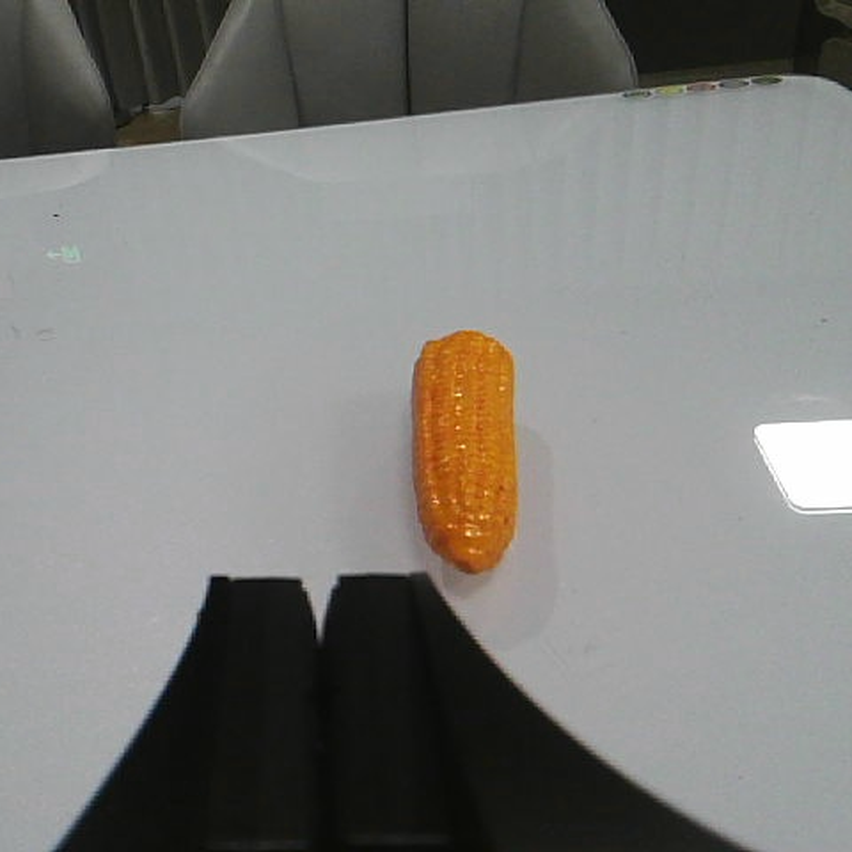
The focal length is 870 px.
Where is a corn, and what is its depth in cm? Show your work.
Position in the image: (467, 449)
Opposite edges: (412, 452), (517, 452)
Size in pixels = 517 - 412 = 105 px
Physical size ≈ 4.1 cm
Distance from the camera = focal length * physical size / size in pixels = 870 * 4.1 / 105 = 34.0 cm
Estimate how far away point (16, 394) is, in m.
0.492
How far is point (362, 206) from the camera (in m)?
0.668
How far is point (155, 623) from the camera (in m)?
0.332
